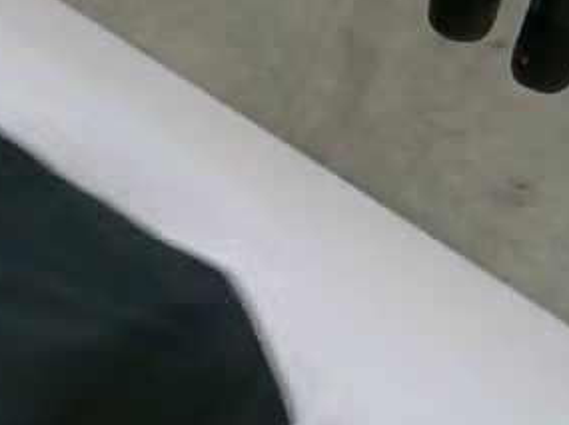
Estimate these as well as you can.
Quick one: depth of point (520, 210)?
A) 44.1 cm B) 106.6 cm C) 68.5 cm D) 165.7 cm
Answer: C)
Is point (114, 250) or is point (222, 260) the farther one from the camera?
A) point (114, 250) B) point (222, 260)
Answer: B)
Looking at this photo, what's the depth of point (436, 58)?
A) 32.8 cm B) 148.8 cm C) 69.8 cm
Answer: C)
